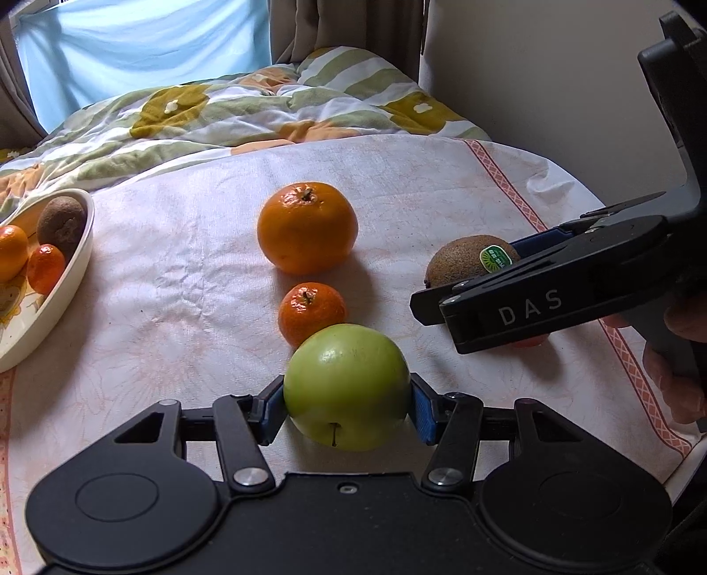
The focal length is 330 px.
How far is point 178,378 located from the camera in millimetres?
163

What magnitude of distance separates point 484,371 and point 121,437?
0.579 ft

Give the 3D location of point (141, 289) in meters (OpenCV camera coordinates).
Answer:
(-0.143, -0.012, 0.196)

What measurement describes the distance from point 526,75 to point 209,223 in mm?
934

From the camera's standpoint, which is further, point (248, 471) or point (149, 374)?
point (149, 374)

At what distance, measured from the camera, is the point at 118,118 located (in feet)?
2.337

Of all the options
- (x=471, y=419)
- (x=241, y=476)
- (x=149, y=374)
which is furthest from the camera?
(x=149, y=374)

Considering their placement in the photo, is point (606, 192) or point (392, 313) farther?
point (606, 192)

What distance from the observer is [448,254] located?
0.184 meters

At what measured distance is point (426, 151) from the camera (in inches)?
12.37

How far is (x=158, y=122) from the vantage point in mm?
681

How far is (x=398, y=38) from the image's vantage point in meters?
0.998

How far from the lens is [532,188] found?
28.1cm

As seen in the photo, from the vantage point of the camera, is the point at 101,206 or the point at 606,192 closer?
the point at 101,206

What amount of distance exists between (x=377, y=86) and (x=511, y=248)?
0.891 meters

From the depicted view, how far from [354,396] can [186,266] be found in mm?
161

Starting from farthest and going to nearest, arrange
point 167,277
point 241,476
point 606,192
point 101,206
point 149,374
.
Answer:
point 606,192 → point 101,206 → point 167,277 → point 149,374 → point 241,476

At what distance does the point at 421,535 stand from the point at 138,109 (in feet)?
3.732

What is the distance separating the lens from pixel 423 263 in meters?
0.221

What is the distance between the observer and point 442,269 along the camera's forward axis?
0.183m

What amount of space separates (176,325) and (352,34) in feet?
4.062

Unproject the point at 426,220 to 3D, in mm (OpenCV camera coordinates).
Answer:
(60, -68, 248)

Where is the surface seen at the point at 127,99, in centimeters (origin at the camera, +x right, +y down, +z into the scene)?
(-72.1, -67.3, 72.5)
